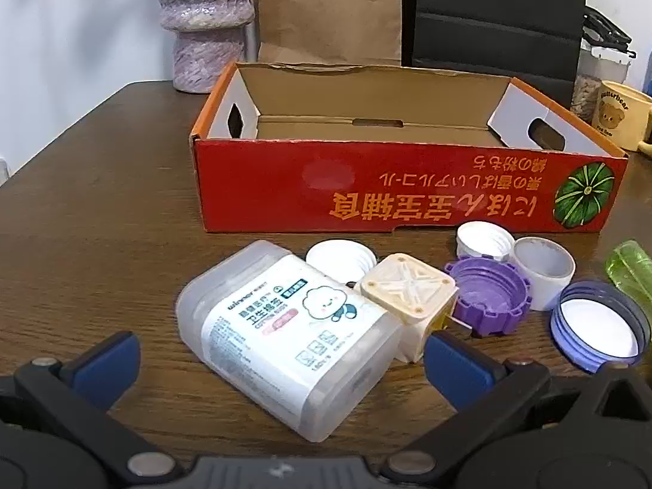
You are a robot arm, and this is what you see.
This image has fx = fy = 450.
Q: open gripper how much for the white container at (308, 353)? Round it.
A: It measures about 6 cm.
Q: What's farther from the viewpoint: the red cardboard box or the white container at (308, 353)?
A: The red cardboard box, by depth.
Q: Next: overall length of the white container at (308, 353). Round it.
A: Approximately 9 cm.
